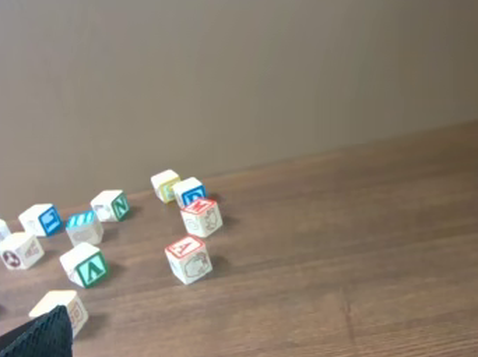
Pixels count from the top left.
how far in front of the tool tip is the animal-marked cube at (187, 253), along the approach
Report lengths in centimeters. 27.9
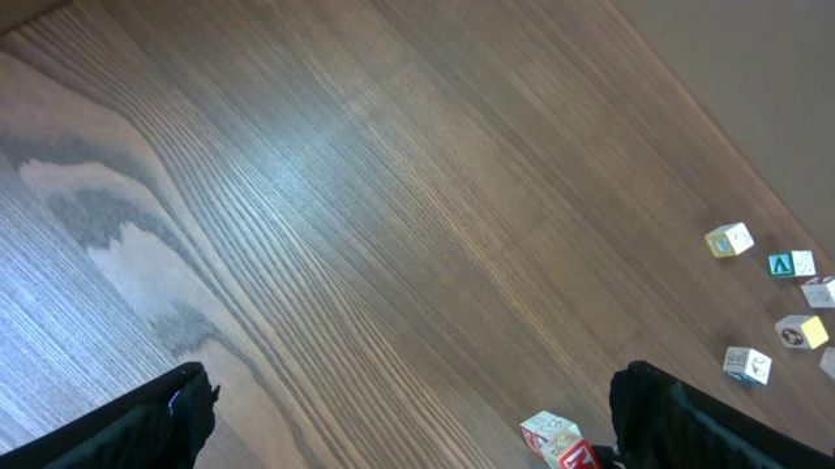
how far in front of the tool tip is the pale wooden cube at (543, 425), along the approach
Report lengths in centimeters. 20.8
